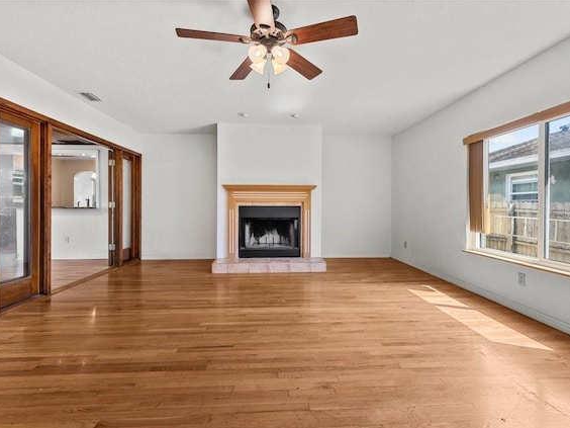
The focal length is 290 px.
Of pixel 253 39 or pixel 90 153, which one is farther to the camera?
pixel 90 153

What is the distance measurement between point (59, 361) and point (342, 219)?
16.3ft

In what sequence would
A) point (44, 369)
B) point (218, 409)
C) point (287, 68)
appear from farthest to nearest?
point (287, 68) → point (44, 369) → point (218, 409)

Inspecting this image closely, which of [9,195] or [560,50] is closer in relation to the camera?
[560,50]

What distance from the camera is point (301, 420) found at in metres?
1.44

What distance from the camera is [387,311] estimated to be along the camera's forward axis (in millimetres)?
2971

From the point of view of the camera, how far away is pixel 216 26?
233cm

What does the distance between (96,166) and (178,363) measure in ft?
17.7

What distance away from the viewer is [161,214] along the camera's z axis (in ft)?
19.1

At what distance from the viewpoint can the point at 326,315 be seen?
2.86 metres

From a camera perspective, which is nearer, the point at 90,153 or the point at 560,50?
the point at 560,50

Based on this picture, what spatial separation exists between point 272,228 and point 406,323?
3.16 meters

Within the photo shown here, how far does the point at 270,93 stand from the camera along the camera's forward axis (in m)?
3.69

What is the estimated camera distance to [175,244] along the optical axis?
5852 mm

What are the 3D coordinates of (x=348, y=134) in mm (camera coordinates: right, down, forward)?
(1257, -1589, 5838)

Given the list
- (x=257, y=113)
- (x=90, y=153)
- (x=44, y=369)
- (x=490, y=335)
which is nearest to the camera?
(x=44, y=369)

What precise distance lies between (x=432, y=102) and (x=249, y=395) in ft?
13.5

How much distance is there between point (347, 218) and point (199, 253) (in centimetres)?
308

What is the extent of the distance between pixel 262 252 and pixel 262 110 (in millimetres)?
2333

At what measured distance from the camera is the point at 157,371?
6.11 ft

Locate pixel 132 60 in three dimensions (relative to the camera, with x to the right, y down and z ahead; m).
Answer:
(-1.46, -1.48, 2.84)

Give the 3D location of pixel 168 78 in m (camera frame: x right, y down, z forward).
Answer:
(-1.28, -1.49, 3.23)

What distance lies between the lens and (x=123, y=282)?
13.5 feet
